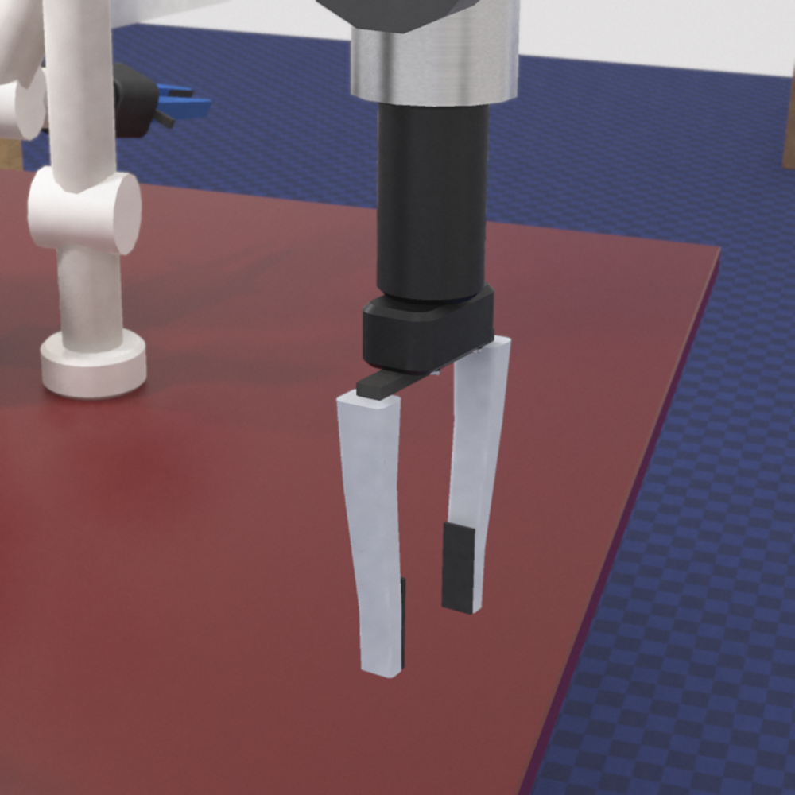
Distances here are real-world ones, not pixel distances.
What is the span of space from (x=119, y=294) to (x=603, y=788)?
2.956 ft

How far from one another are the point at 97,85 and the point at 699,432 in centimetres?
175.1

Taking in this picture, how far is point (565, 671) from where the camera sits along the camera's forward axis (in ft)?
3.31

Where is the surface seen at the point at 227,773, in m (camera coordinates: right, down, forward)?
(-0.091, 0.203, 0.895)

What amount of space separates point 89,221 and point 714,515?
1480mm

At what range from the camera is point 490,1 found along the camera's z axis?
1.950ft

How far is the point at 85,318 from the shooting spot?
133.5 cm

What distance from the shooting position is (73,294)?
1.33 meters

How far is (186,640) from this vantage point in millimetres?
1018

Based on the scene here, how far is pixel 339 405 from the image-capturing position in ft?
2.06

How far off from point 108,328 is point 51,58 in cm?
22.0

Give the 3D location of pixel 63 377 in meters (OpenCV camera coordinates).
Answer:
(-0.269, -0.016, 1.341)

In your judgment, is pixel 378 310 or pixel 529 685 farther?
pixel 529 685

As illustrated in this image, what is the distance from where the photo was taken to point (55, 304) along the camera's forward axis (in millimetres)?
1550

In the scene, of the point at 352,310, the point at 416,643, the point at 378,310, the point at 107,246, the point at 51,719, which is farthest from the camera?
the point at 352,310

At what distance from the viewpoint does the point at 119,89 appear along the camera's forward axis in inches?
56.36

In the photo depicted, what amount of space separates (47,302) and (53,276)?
7.4 centimetres

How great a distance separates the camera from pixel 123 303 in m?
1.56

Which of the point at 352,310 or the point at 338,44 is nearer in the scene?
the point at 352,310

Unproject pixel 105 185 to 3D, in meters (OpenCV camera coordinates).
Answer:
(-0.227, -0.165, 1.295)

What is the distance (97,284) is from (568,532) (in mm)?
437

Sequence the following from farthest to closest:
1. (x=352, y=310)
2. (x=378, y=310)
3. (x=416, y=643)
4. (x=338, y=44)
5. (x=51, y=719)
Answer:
(x=338, y=44) > (x=352, y=310) > (x=416, y=643) > (x=51, y=719) > (x=378, y=310)
